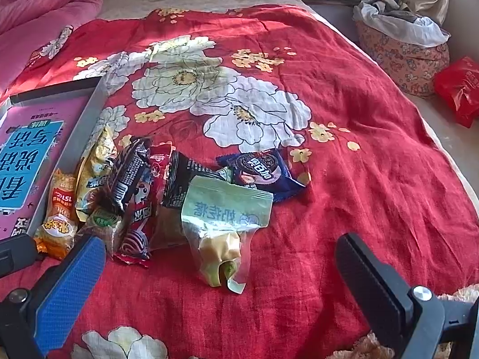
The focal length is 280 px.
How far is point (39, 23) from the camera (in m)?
0.675
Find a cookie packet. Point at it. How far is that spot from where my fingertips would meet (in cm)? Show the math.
Where the fingertips would meet: at (224, 231), depth ≈ 12.9 cm
Cookie packet: at (221, 215), depth ≈ 22.4 cm
Ahead = object depth - fingertip depth = 22.4 - 12.9 = 9.5 cm
Right of the fingertips ≈ -0.2 cm
Down from the fingertips ≈ 1.3 cm
Total distance = sqrt(ahead^2 + right^2 + down^2) = sqrt(9.5^2 + (-0.2)^2 + 1.3^2) = 9.6 cm
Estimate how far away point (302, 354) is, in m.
0.167
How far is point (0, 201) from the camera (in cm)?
27.1
